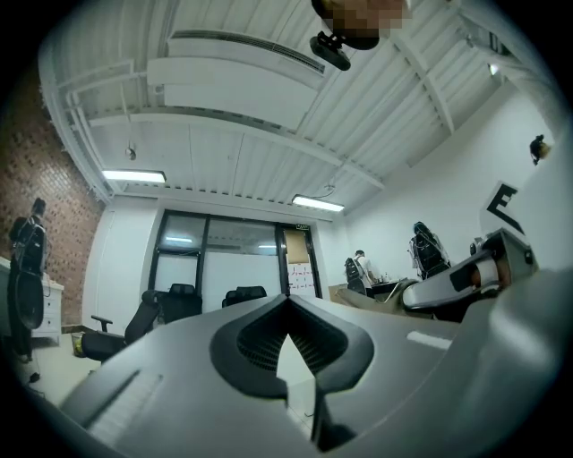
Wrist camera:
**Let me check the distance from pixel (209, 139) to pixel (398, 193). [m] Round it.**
3.4

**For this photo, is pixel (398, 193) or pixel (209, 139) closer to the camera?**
pixel (209, 139)

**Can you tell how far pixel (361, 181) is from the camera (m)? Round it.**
2.5

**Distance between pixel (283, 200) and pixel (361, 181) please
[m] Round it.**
1.7

